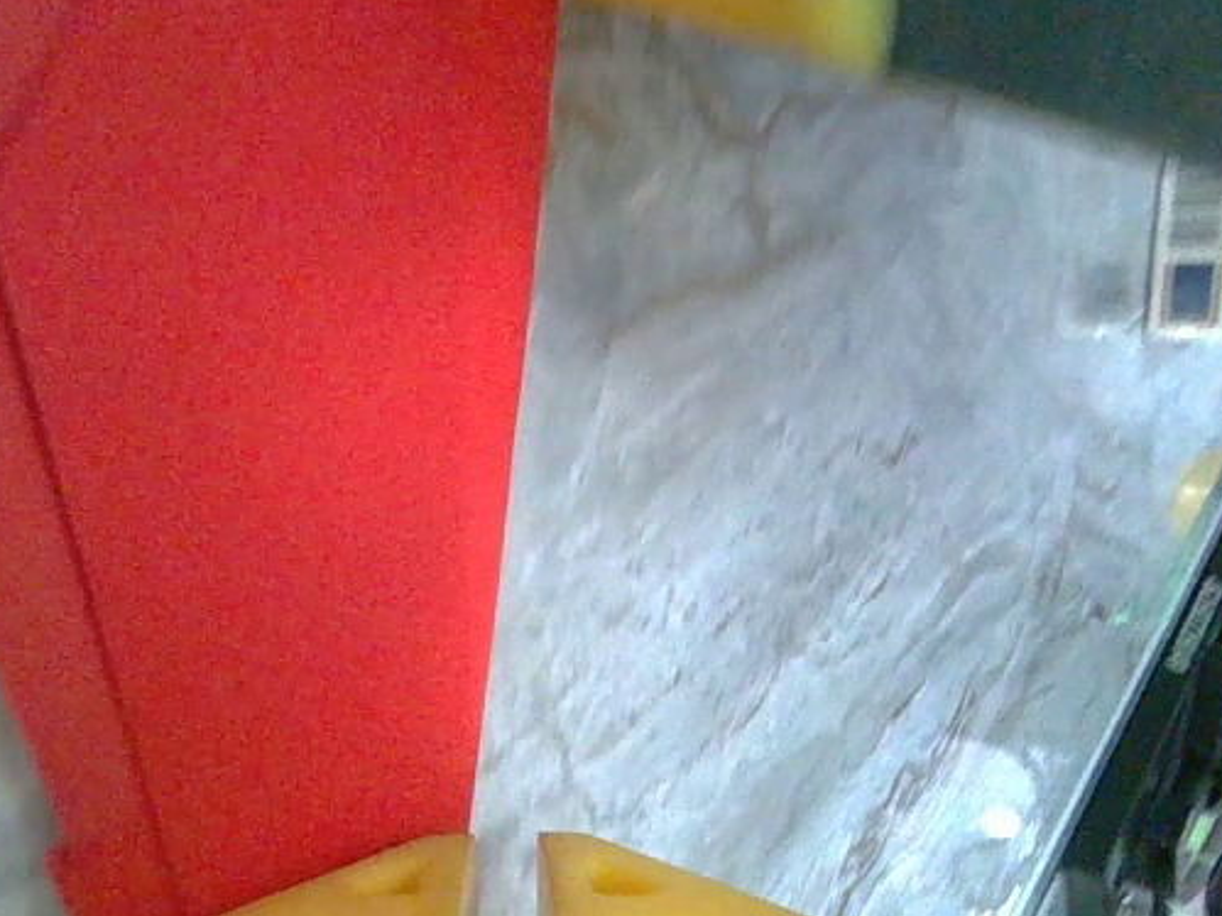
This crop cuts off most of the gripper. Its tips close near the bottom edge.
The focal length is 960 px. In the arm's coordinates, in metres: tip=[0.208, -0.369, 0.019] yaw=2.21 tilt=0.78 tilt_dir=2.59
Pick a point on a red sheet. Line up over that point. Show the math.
Red sheet: at (253, 427)
Spot straight below the gripper: (465, 866)
Offset right in the picture ≈ -0.022 m
Offset up in the picture ≈ 0.045 m
Picture right, in the arm's axes = (cos(yaw), sin(yaw)) = (cos(2.21), sin(2.21)) = (-0.597, 0.803)
Picture up, in the arm's axes = (-sin(yaw), cos(yaw)) = (-0.803, -0.597)
Move = offset right × picture right + offset up × picture up = -0.022 × (-0.597, 0.803) + 0.045 × (-0.803, -0.597) = (-0.023, -0.045) m
Goal = tip + move = (0.208, -0.369) + (-0.023, -0.045) = (0.185, -0.414) m
Distance to move = √((-0.023)² + (-0.045)²) = 0.051 m
Lined up to begin with (within 0.02 m)? 0.051 ≥ 0.02, so no
